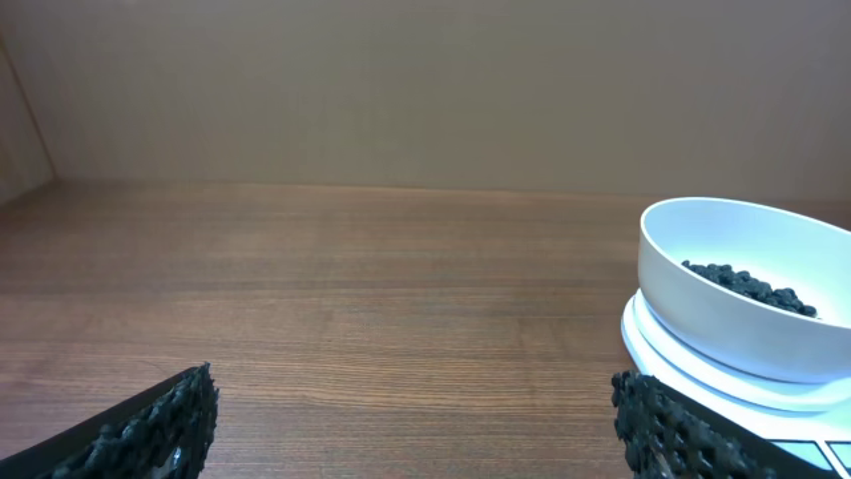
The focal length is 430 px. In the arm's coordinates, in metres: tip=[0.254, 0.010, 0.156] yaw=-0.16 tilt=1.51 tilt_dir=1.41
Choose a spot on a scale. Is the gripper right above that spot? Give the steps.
Scale: at (793, 413)
Where the gripper would land: below the picture
Error right in the picture: about 0.234 m
Error up in the picture: about 0.116 m
Picture right, in the arm's axes = (cos(yaw), sin(yaw)) = (cos(-0.16), sin(-0.16)) = (0.987, -0.159)
Picture up, in the arm's axes = (-sin(yaw), cos(yaw)) = (0.159, 0.987)
Move = error right * picture right + error up * picture up = 0.234 * (0.987, -0.159) + 0.116 * (0.159, 0.987) = (0.249, 0.077) m
New position = tip + move = (0.254, 0.010) + (0.249, 0.077) = (0.503, 0.087) m
Distance to move = sqrt(0.249^2 + 0.077^2) = 0.261 m
Lined up (within 0.02 m)? 0.261 >= 0.02, so no
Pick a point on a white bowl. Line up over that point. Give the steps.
White bowl: at (787, 346)
Where the gripper would land: below the picture
Error right in the picture: about 0.205 m
Error up in the picture: about 0.115 m
Picture right, in the arm's axes = (cos(yaw), sin(yaw)) = (cos(-0.16), sin(-0.16)) = (0.987, -0.159)
Picture up, in the arm's axes = (-sin(yaw), cos(yaw)) = (0.159, 0.987)
Move = error right * picture right + error up * picture up = 0.205 * (0.987, -0.159) + 0.115 * (0.159, 0.987) = (0.221, 0.081) m
New position = tip + move = (0.254, 0.010) + (0.221, 0.081) = (0.475, 0.091) m
Distance to move = sqrt(0.221^2 + 0.081^2) = 0.235 m
Lined up before moving (within 0.02 m)? 0.235 >= 0.02, so no
